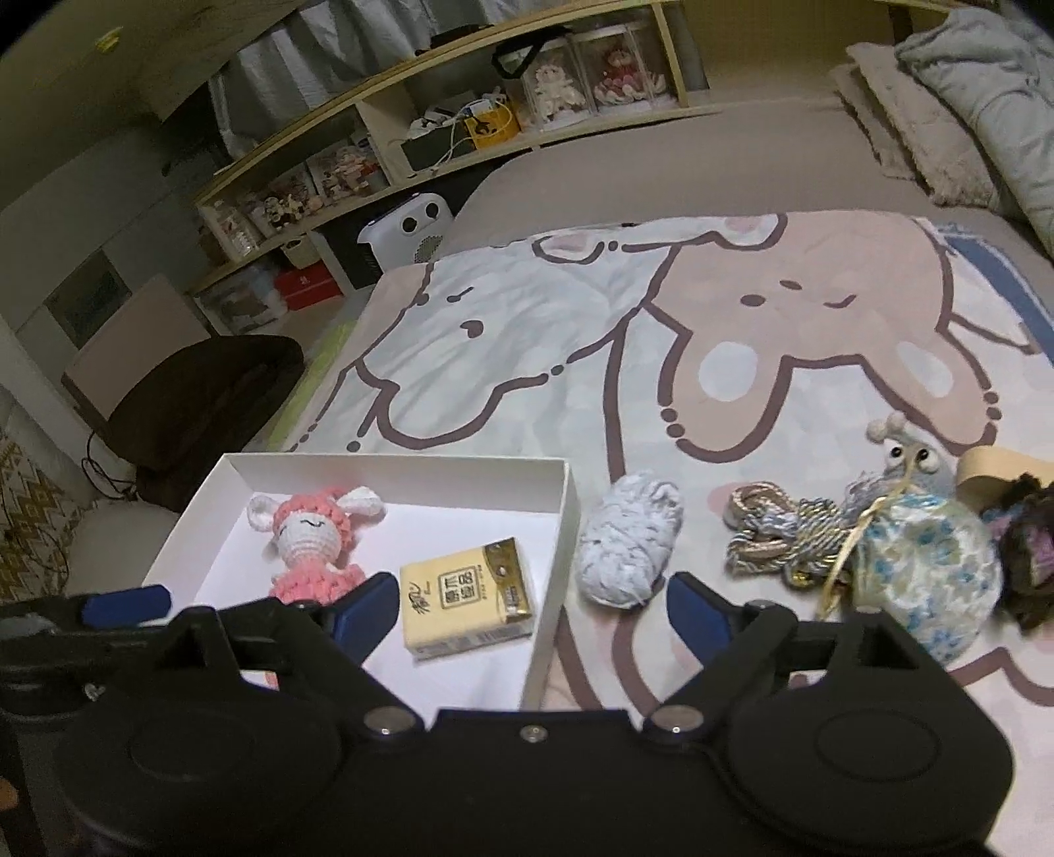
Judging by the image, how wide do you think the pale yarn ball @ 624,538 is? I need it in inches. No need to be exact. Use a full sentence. The estimated width of the pale yarn ball @ 624,538 is 2 inches.
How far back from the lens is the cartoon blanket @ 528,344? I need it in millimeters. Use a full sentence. The cartoon blanket @ 528,344 sits 444 millimeters from the camera.
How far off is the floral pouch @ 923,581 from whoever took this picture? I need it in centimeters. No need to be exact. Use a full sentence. Along the camera's viewing axis, the floral pouch @ 923,581 is 17 centimeters out.
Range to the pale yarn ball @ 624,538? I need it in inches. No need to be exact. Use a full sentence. From the viewpoint of this photo, the pale yarn ball @ 624,538 is 10 inches away.
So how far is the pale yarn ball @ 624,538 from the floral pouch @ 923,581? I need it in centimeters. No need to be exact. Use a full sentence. The Euclidean distance from the pale yarn ball @ 624,538 to the floral pouch @ 923,581 measures 16 centimeters.
